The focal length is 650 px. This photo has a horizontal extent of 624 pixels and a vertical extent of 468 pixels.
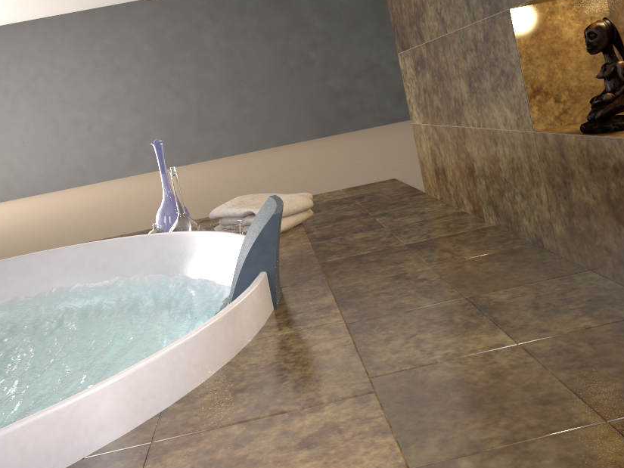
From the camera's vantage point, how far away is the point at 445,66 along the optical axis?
2.48 meters

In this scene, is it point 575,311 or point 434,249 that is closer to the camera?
point 575,311

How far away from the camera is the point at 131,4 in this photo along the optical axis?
8996mm

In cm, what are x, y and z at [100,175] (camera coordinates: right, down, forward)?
(-306, -84, 941)

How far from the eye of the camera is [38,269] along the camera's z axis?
244cm

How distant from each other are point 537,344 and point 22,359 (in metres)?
1.19

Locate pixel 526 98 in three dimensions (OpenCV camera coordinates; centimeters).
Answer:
(61, -38, 184)

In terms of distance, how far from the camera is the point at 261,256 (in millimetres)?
1508

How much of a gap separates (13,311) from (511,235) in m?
1.64

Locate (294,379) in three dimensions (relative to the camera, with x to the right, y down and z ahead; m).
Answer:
(-0.03, 0.23, 1.14)

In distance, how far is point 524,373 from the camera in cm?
128

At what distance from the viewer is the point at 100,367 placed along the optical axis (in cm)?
150

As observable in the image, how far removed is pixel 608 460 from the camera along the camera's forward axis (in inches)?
39.0

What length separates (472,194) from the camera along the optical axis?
257cm

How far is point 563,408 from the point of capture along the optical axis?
44.9 inches

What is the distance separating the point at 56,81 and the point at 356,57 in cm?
439

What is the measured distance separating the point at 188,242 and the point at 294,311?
0.85 m

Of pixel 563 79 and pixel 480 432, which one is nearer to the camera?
pixel 480 432

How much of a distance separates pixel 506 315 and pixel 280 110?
8195 millimetres

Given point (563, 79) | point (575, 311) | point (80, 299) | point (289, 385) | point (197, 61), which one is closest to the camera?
point (289, 385)

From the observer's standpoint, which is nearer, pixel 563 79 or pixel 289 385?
pixel 289 385

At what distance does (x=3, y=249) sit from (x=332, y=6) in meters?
6.43

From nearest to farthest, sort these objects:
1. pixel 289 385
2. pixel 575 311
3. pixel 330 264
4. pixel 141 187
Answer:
1. pixel 289 385
2. pixel 575 311
3. pixel 330 264
4. pixel 141 187
